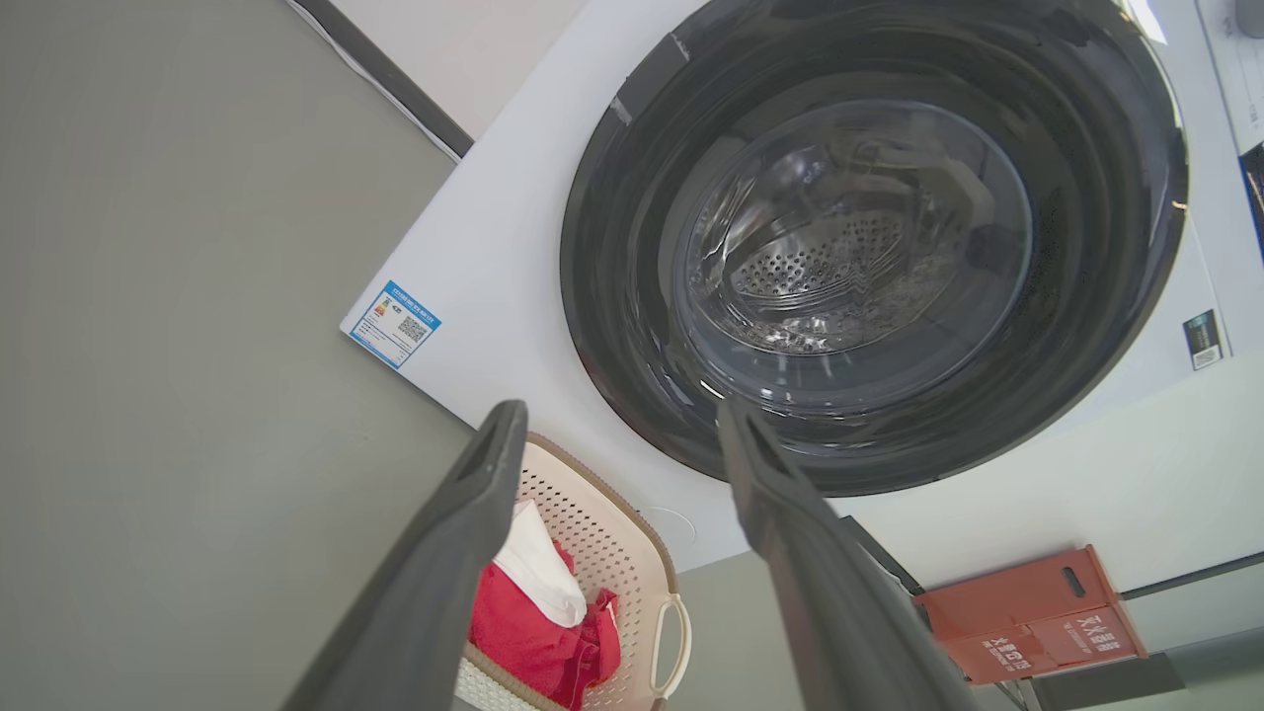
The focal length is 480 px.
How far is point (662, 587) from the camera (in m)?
0.573
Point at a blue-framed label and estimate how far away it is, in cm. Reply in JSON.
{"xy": [397, 324], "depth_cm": 53.8}
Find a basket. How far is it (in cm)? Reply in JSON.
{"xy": [616, 549], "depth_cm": 60.1}
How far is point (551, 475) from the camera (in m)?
0.557
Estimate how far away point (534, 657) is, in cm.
44.9
